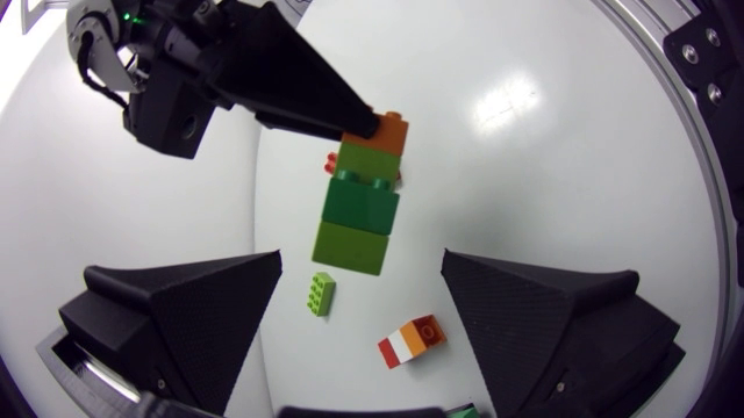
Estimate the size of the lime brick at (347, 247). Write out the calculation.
Physical size ≈ 3.0 cm
Edges: (317, 240), (383, 257)
Size in pixels = √((383 − 317)² + (257 − 240)²) = 68 px
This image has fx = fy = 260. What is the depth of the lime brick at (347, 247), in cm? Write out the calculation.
Distance = focal length × physical size / size in pixels = 260 × 3.0 / 68 = 11.5 cm
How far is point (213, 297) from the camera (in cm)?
6.1
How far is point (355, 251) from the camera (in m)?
0.112
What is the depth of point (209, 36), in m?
0.089
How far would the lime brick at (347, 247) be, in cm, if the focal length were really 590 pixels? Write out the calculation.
Distance = focal length × physical size / size in pixels = 590 × 3.0 / 68 = 26.0 cm
